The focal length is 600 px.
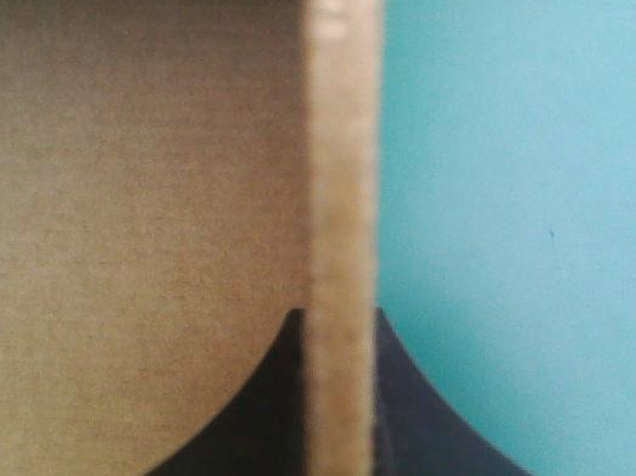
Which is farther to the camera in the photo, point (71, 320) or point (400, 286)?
point (400, 286)

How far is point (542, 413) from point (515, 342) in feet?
0.14

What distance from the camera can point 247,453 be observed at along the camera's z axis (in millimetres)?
73

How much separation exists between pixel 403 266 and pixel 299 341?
30.0 centimetres

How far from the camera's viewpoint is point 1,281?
0.554ft

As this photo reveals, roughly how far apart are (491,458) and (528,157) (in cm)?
34.4

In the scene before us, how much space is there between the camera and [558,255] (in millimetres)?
371

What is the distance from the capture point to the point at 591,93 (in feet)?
1.26

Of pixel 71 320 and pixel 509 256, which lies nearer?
pixel 71 320

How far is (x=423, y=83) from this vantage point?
0.42m

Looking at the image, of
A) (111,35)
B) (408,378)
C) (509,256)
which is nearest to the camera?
(408,378)

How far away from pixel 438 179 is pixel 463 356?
0.378ft

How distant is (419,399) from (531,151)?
336mm

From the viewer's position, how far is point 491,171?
39.3 centimetres

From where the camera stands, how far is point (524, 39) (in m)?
0.40

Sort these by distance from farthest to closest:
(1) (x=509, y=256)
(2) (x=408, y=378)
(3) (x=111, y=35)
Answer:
(1) (x=509, y=256)
(3) (x=111, y=35)
(2) (x=408, y=378)

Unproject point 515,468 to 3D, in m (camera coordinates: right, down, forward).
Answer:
(0.022, 0.026, 0.070)

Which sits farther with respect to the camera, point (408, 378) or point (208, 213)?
point (208, 213)

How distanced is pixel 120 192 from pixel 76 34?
4.1 cm

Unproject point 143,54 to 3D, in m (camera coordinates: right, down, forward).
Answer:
(-0.044, -0.046, 0.150)

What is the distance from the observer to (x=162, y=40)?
0.487 feet

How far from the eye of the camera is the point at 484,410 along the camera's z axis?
1.204ft

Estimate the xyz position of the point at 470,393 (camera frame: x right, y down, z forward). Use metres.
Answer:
(0.092, 0.093, 0.371)
